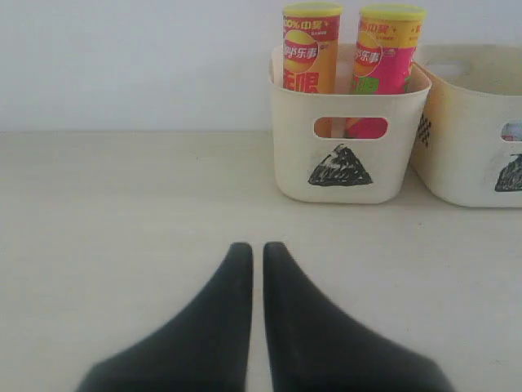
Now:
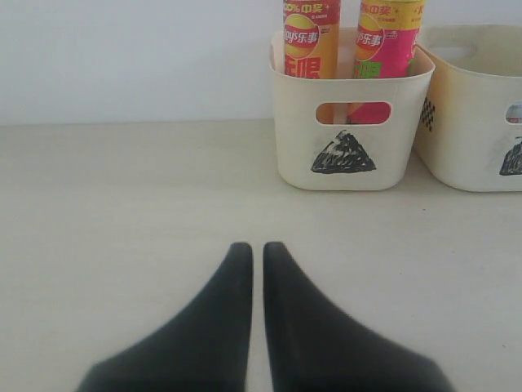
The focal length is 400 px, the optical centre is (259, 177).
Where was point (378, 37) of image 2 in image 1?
[375, 55]
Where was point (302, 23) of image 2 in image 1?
[301, 39]
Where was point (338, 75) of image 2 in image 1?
[336, 90]
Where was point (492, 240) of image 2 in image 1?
[487, 256]
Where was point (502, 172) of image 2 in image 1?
[496, 189]
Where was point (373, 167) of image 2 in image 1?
[370, 181]
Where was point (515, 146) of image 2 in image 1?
[510, 163]
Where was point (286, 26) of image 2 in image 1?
[286, 41]
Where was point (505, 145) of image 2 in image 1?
[500, 162]
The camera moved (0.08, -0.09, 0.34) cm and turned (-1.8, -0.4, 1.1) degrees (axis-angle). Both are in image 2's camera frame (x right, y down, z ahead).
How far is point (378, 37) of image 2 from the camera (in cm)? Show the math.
Match in image 1: (375, 55)
Lens distortion: small
With the camera's turn undone = (375, 55) rotated by (1.8, 0.4, -1.1) degrees = (377, 39)
Disparity in y = 39 - 37 = 2 px, too small to triangulate
Depth ≈ 44.1 cm
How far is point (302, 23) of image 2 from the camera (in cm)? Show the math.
Match in image 1: (301, 39)
Lens distortion: small
With the camera's turn undone = (301, 39) rotated by (1.8, 0.4, -1.1) degrees = (302, 24)
Disparity in y = 24 - 23 = 1 px, too small to triangulate
Depth ≈ 45.4 cm
